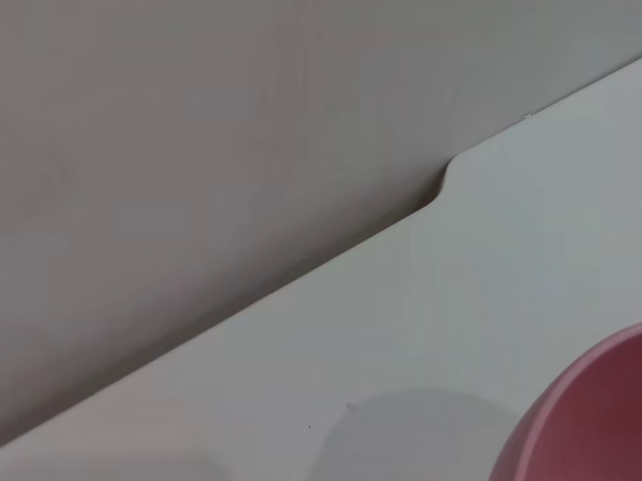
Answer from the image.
Find the real distance, not the image one, between the spot at pixel (33,134) and the spot at pixel (592,54).

17.3 in.

Depth of the spot at pixel (383,94) from the viewer?

14.1 in.

I'm trying to figure out if the spot at pixel (431,392) or the spot at pixel (592,54) is closer to the camera. Which?

The spot at pixel (431,392).

How far off is the spot at pixel (269,190) from whoever took this picture?

13.5 in.

Work out how far the spot at pixel (33,134) is from the camera's viewpoint.

9.0 in.

Straight-line distance, the spot at pixel (431,392) to the spot at pixel (383,94)?

6.3 in.

